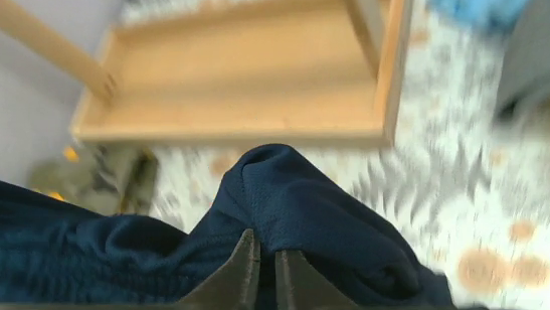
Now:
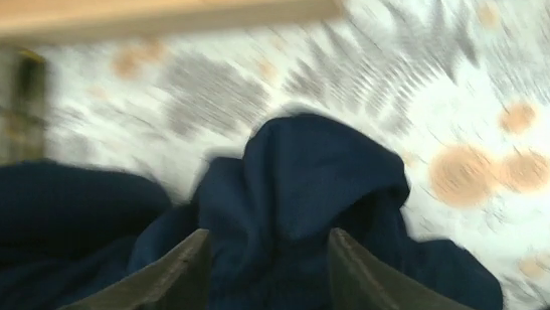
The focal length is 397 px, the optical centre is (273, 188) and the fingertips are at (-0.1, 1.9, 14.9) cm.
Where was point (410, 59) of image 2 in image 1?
[440, 183]
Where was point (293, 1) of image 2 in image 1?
[358, 137]
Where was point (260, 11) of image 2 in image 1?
[333, 141]
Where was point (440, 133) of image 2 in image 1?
[464, 237]
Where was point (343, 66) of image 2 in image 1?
[391, 184]
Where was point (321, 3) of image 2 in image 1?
[377, 139]
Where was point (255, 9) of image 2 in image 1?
[331, 140]
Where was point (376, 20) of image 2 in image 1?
[415, 154]
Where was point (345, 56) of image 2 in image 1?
[392, 177]
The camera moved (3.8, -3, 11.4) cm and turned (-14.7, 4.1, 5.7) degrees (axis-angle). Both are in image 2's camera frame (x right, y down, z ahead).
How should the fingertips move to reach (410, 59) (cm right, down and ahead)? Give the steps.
In image 1: (440, 183)
Lens distortion: small
Without the rotation = (440, 183) rotated by (14.7, -4.1, -5.7) degrees = (407, 64)
Shift in y = 64 - 59 = 5 px, too small to triangulate
Depth by eye ~ 31.2 cm
Right of the camera = (x - centre x) * depth / focal length = (410 - 273) * 31.2 / 397 = 10.8 cm
Down from the camera = (y - centre y) * depth / focal length = (59 - 188) * 31.2 / 397 = -10.1 cm
From the fingertips = (right, down, depth) - fingertips = (10.8, -10.1, 31.2) - (-0.1, 1.9, 14.9) = (10.9, -12.0, 16.3) cm
If I closed now, would that point be between the fingertips? no
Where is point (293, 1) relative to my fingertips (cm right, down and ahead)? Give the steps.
In image 1: (358, 137)
Lens distortion: small
Without the rotation = (358, 137) rotated by (14.7, -4.1, -5.7) degrees = (323, 21)
Shift in x = 323 - 293 = 30 px
Pixels from centre = 323 - 273 = 50 px
Depth = (focal length * move right - pixels from centre * move ahead) / shift = (397 * 3.8 - 50 * 11.4) / 30 = (1508.6 - 570) / 30 = 938.6 / 30 = 31.3 cm
Right of the camera ~ 1.5 cm
Down from the camera ~ -14.9 cm
From the fingertips = (right, down, depth) - fingertips = (1.5, -14.9, 31.3) - (-0.1, 1.9, 14.9) = (1.6, -16.8, 16.4) cm
If I closed now, would that point be between the fingertips? no
